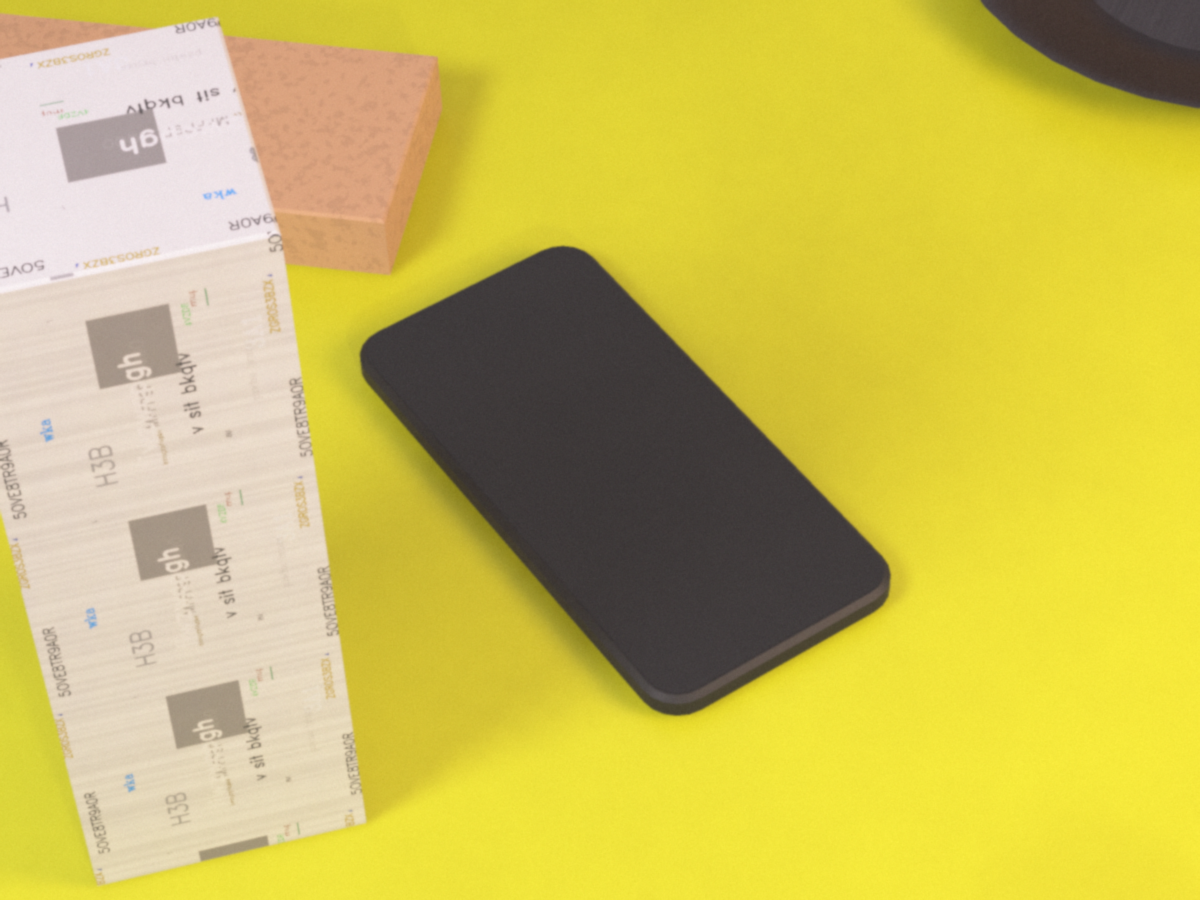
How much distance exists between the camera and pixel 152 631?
2.356ft

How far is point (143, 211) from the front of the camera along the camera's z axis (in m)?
0.646

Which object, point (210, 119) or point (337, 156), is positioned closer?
point (210, 119)

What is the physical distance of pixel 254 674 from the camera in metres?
0.738

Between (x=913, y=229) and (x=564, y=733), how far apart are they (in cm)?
20.0

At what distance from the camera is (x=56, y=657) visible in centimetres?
71.6

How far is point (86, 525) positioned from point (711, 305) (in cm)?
26.3

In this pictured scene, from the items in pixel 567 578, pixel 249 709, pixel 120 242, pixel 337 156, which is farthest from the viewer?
pixel 337 156

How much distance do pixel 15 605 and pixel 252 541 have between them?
6.14 inches

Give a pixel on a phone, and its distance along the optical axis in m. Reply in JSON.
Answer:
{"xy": [625, 479], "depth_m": 0.852}

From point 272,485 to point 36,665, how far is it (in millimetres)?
159

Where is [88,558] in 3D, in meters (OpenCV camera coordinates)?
(-0.109, 0.023, 0.695)

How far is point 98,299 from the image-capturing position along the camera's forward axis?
0.641 meters

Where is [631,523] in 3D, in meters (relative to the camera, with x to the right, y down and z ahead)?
(0.008, 0.019, 0.842)

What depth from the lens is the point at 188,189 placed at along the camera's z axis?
2.132 feet

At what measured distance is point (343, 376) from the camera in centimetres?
89.0

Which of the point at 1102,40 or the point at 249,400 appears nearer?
the point at 249,400

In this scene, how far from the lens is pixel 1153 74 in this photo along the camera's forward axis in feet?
3.092
